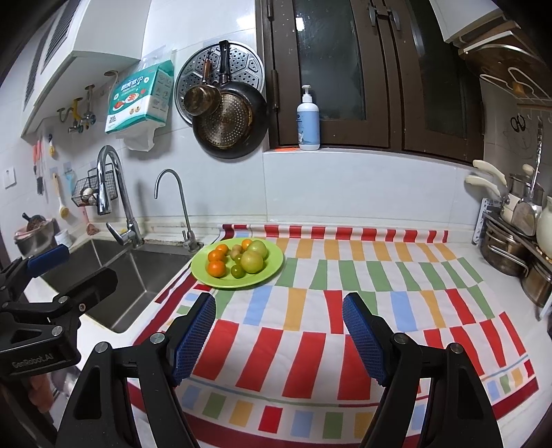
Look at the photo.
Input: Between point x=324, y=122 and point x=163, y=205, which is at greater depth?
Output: Point x=163, y=205 is more distant.
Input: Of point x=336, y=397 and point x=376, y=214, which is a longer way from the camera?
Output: Point x=376, y=214, by depth.
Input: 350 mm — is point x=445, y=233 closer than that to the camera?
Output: No
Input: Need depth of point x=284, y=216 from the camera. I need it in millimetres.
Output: Somewhere near 624 mm.
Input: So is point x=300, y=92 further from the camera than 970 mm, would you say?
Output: No
